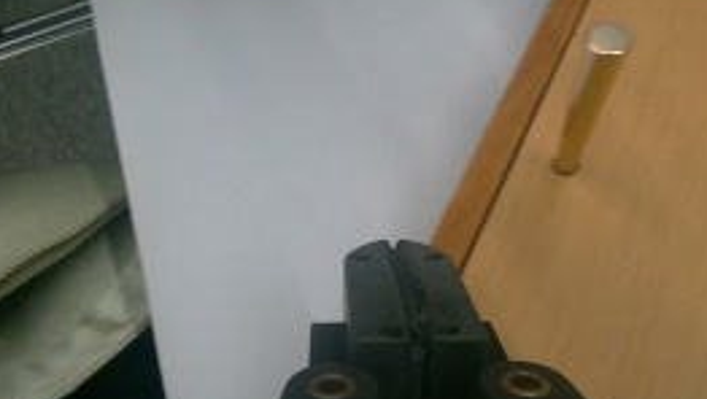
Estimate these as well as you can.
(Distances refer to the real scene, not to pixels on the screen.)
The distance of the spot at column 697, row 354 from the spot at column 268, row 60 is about 15.0 cm.
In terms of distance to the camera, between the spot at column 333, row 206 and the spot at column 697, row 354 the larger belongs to the spot at column 333, row 206.
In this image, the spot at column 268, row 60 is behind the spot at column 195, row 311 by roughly 4.0 cm.
